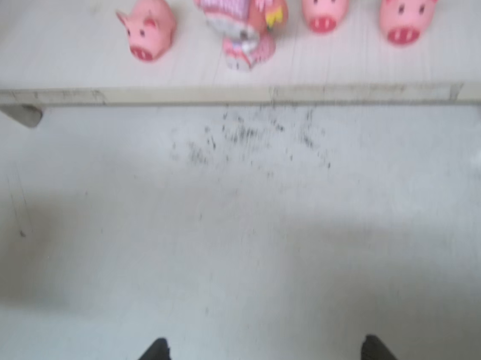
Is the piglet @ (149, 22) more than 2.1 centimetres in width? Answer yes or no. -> Yes
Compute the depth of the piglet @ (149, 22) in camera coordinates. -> 21.6 centimetres
